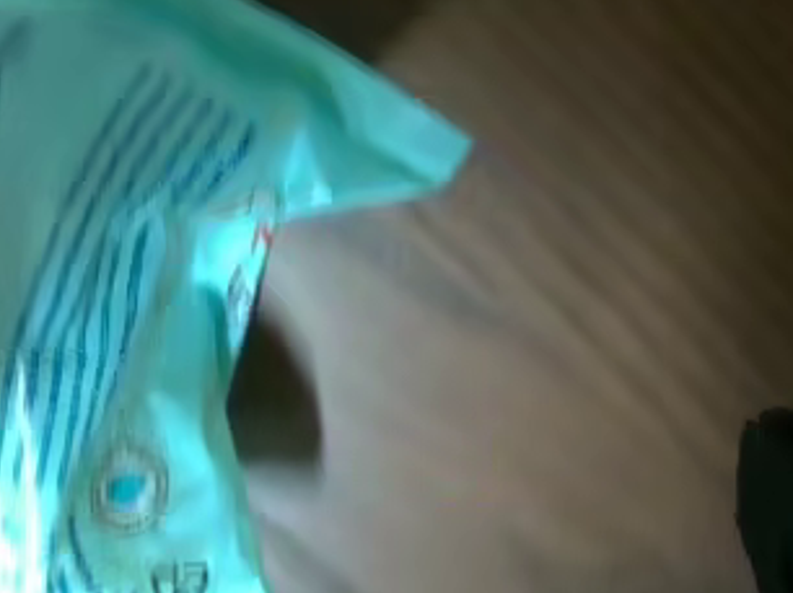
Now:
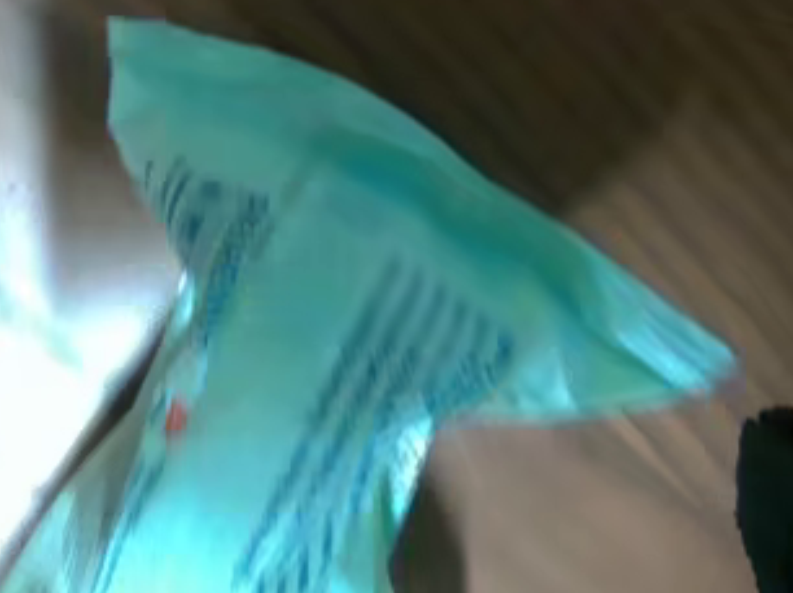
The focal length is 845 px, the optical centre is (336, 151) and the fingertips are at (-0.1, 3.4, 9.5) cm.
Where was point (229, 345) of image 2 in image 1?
out of view
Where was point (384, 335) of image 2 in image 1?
[129, 126]
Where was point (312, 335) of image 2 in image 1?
[63, 129]
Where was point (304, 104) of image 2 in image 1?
out of view
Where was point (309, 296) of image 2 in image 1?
[61, 97]
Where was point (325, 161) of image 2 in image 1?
out of view
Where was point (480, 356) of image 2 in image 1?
[222, 146]
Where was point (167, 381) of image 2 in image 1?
out of view
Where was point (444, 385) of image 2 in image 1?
[184, 170]
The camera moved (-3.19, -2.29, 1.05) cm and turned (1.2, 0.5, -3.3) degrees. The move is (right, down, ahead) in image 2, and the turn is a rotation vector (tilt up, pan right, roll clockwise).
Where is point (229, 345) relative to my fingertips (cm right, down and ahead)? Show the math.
In image 1: out of view, so can't triangulate
Depth ≈ 9.2 cm
Right of the camera = (x - centre x) × depth / focal length = (229 - 336) × 9.2 / 845 = -1.2 cm
Down from the camera = (y - centre y) × depth / focal length = (345 - 151) × 9.2 / 845 = 2.1 cm
Offset = (right, down, depth) - fingertips = (-1.2, 2.1, 9.2) - (-0.1, 3.4, 9.5) = (-1.1, -1.3, -0.3) cm
Between the fingers? maybe
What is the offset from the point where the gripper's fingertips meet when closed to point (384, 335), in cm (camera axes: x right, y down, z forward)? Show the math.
In image 1: (129, 126)
Lens distortion: small
With the camera's turn undone = (129, 126) rotated by (-1.2, -0.5, 3.3) degrees = (123, 132)
Shift in x = 123 - 384 = -261 px
Pixels from centre = 123 - 336 = -213 px
Depth = (focal length × move right - pixels from centre × move ahead) / shift = (845 × (-3.19) - (-213) × 1.05) / (-261) = (-2695.55 - (-223.65)) / (-261) = -2471.9 / (-261) = 9.5 cm
Right of the camera = (x - centre x) × depth / focal length = (384 - 336) × 9.5 / 845 = 0.5 cm
Down from the camera = (y - centre y) × depth / focal length = (335 - 151) × 9.5 / 845 = 2.1 cm
Offset = (right, down, depth) - fingertips = (0.5, 2.1, 9.5) - (-0.1, 3.4, 9.5) = (0.6, -1.3, 0.0) cm
Between the fingers? maybe
